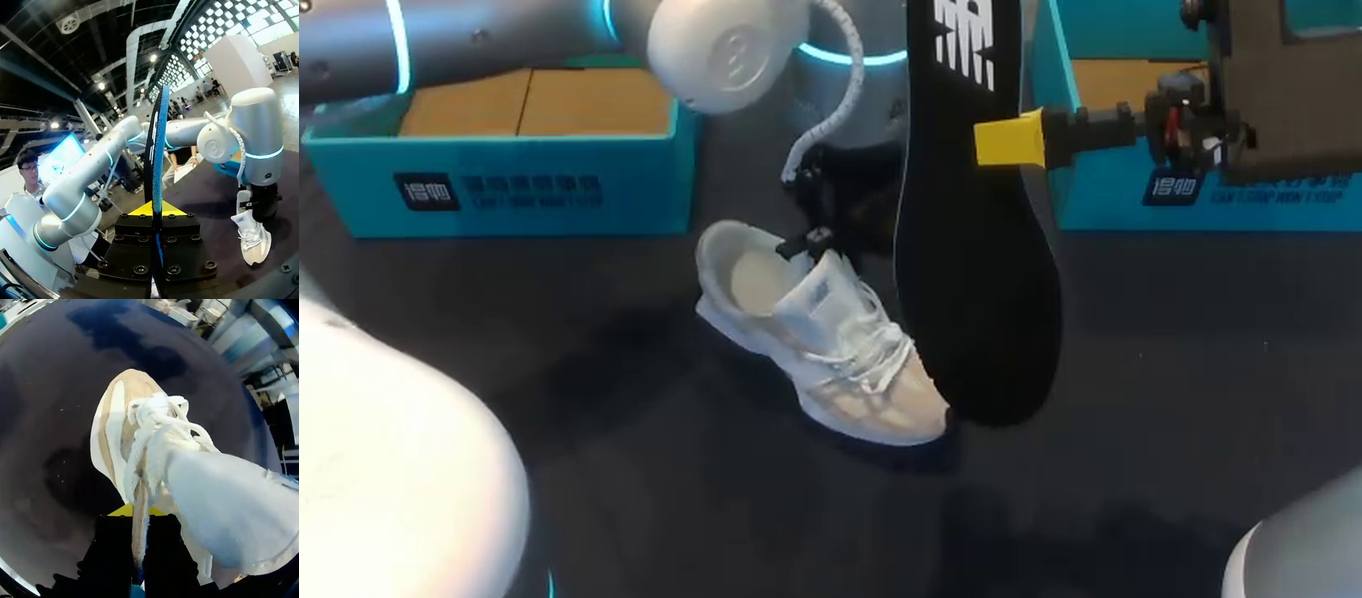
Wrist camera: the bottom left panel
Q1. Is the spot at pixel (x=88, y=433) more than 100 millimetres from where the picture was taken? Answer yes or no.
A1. yes

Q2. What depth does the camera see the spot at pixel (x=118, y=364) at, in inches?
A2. 8.5 inches

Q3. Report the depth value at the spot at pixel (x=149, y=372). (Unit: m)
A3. 0.230 metres

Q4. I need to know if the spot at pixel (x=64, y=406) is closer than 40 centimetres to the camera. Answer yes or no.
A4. yes

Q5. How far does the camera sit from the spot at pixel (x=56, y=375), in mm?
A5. 184 millimetres

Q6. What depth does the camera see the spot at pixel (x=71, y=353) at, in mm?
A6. 194 millimetres

